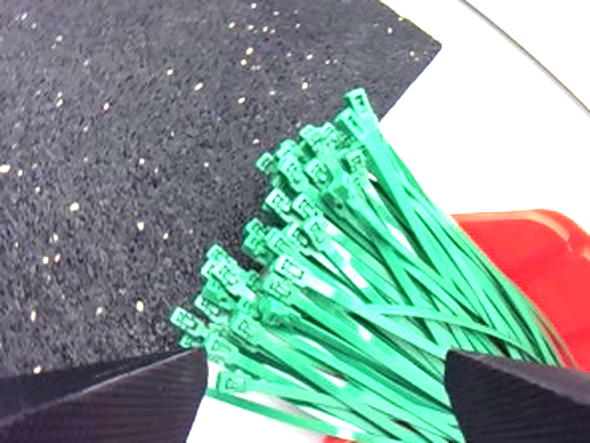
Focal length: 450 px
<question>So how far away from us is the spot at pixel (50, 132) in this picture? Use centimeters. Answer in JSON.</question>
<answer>{"result_cm": 26}</answer>
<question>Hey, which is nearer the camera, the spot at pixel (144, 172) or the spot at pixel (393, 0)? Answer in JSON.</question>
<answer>{"result": "spot at pixel (144, 172)"}</answer>
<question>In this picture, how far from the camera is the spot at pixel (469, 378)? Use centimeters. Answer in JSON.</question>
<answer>{"result_cm": 9}</answer>
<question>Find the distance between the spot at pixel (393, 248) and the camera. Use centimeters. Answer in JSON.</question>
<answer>{"result_cm": 20}</answer>
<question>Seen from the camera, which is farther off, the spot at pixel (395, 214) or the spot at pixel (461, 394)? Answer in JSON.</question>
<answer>{"result": "spot at pixel (395, 214)"}</answer>
